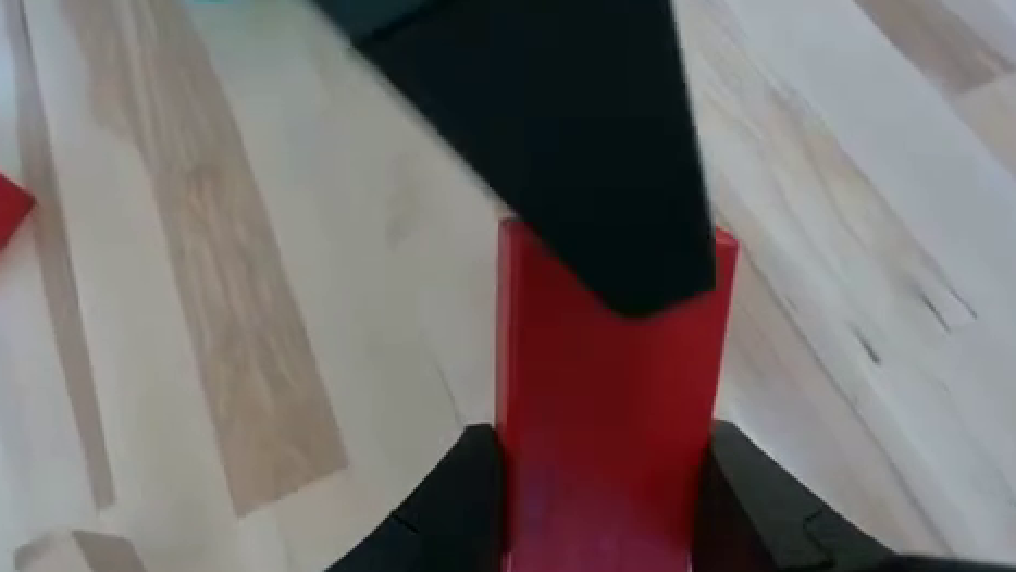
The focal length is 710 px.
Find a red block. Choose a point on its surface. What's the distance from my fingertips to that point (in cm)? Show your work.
Where the fingertips would meet: pixel (564, 460), depth ≈ 10.9 cm
Red block: pixel (608, 377), depth ≈ 8.8 cm
Ahead = object depth - fingertip depth = 8.8 - 10.9 = -2.1 cm
Right of the fingertips ≈ 0.3 cm
Down from the fingertips ≈ -1.4 cm
Distance = √(ahead² + right² + down²) = √((-2.1)² + 0.3² + (-1.4)²) = 2.5 cm
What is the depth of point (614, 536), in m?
0.095
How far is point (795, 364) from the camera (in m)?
0.243
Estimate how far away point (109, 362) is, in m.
0.292
